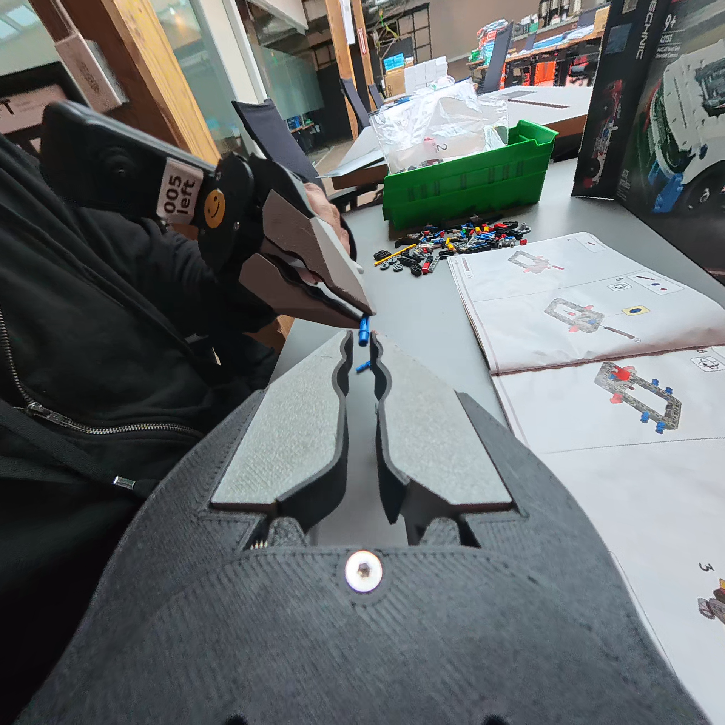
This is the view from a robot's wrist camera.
Question: Out of the point at 213,381 and the point at 77,65, which one is the farther away?
Answer: point at 77,65

Question: Which sits closer to the camera, the point at 172,77 or the point at 594,58, in this frame?
Answer: point at 172,77

Question: Tell me the distance from the camera to the point at 717,379. (Unit: centimeters) Number only.
Answer: 22.8

Question: is the point at 9,205 closer than 47 centimetres to the camera
Answer: yes

Question: distance the point at 594,58 and the point at 77,65
(Unit: centimeters) Number only.
Answer: 445.4

Question: distance from camera to the point at 256,364 (centimeters)? Number only.
Answer: 40.8

